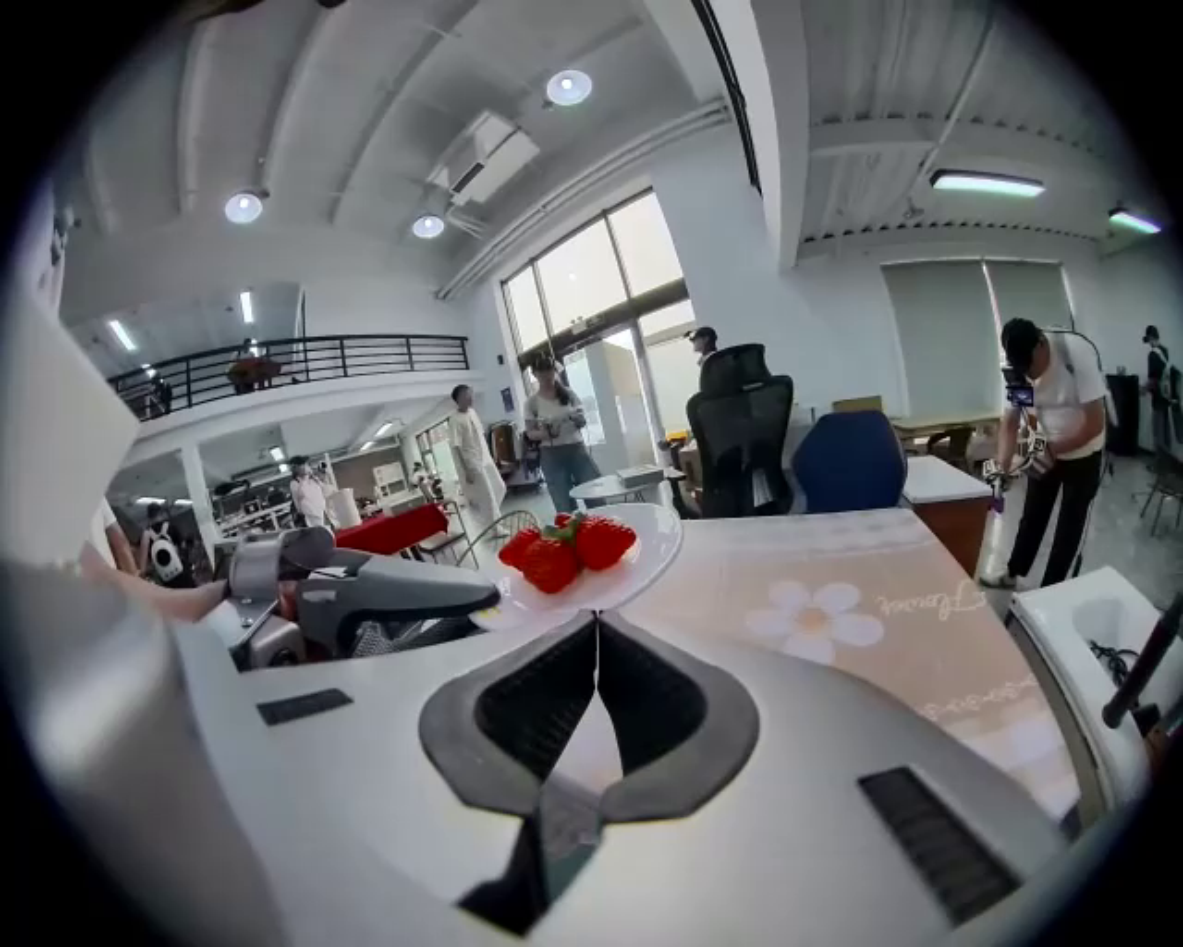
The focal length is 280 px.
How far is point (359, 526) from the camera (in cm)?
142.3
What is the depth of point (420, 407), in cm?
537.2
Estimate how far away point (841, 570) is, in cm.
35.6
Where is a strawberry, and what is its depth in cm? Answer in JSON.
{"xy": [601, 541], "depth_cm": 15.3}
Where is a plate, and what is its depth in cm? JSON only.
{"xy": [585, 590], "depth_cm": 13.4}
